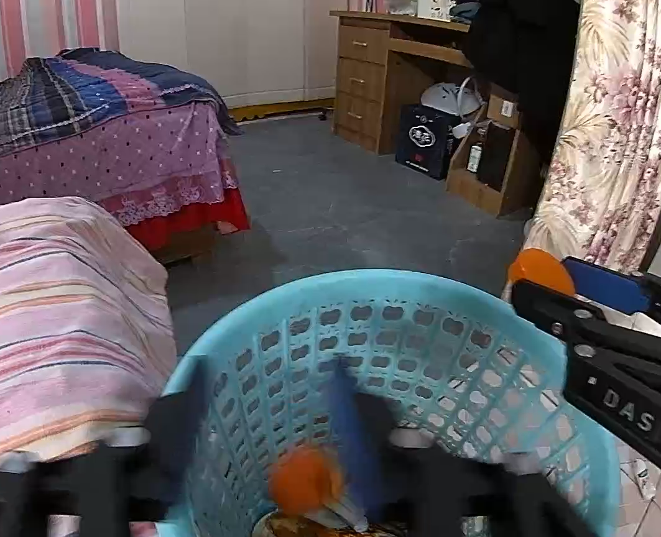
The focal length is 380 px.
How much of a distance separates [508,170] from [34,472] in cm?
158.6

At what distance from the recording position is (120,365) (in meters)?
0.21

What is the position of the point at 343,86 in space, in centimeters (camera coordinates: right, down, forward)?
(9.8, -98.2, 192.9)

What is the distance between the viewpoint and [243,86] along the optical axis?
2168mm

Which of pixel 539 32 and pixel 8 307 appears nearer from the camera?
pixel 8 307

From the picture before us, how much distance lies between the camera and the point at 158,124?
72.8 centimetres

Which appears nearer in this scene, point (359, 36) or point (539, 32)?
point (539, 32)

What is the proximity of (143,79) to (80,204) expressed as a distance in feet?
2.00

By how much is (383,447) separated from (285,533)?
11.35 inches

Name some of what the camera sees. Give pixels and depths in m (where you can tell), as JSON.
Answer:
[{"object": "orange peel", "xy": [303, 482]}, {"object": "striped bed", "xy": [19, 311], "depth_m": 0.196}]

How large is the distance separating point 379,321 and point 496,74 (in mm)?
1222

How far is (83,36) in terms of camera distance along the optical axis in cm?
181.1

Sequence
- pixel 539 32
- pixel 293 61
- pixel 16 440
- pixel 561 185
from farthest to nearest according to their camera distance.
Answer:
1. pixel 293 61
2. pixel 539 32
3. pixel 561 185
4. pixel 16 440

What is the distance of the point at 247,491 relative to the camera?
26.8 cm

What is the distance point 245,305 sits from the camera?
22.3 cm

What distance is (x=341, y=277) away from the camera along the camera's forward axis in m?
0.26

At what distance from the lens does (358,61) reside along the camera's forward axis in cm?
177.3

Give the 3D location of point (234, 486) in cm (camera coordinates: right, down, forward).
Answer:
(-6.4, 15.9, 24.2)
